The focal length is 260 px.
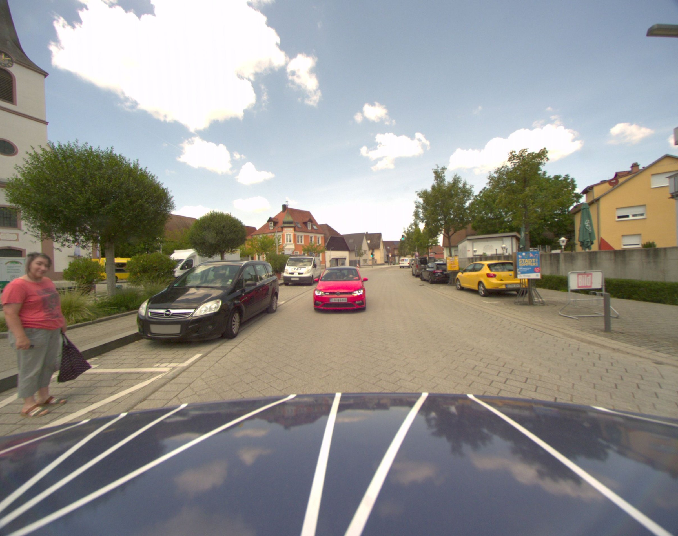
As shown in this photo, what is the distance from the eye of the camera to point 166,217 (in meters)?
8.04

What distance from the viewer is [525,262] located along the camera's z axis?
8.03 m

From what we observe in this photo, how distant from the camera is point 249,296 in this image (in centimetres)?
610

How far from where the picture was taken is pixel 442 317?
7.51m

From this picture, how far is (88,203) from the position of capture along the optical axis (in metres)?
6.23

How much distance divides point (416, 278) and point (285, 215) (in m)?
35.9

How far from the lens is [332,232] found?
58948mm

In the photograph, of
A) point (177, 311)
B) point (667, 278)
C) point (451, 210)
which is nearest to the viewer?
point (177, 311)

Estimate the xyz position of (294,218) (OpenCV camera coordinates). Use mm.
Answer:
(-9058, -10040, 52470)

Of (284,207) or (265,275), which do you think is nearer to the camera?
(265,275)

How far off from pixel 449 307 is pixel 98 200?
10851 millimetres

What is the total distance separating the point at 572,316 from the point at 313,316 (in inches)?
284

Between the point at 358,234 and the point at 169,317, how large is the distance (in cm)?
6844

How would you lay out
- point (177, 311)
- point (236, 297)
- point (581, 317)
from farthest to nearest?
point (581, 317) > point (236, 297) > point (177, 311)

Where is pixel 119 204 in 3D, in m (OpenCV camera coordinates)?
(-5.72, -1.65, 6.65)

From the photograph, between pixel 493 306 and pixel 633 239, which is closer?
pixel 493 306

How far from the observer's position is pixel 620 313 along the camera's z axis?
278 inches

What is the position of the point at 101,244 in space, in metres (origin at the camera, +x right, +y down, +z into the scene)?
(-6.54, -0.64, 7.02)

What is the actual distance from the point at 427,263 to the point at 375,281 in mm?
4918

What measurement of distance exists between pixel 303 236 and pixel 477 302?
43.9 meters

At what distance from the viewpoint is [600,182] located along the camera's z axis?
31.5m

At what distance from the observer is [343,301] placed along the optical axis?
24.5 feet

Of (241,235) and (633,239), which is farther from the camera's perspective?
(633,239)
